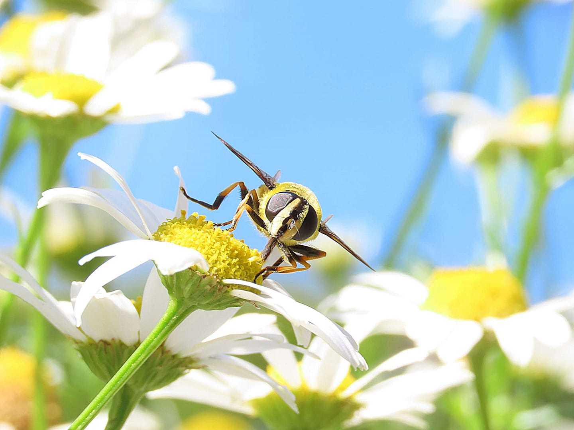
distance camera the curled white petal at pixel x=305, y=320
0.078 m.
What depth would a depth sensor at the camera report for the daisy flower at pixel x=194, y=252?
0.078 m.
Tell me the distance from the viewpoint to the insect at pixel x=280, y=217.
0.098 m.
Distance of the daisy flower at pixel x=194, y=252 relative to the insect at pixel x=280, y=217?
0.021 m.
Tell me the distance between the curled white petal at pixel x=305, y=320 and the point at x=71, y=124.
0.043 m.
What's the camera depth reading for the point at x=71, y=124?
0.113 m.
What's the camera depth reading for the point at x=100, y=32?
0.126 m.
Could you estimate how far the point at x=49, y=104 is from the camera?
0.109 m.
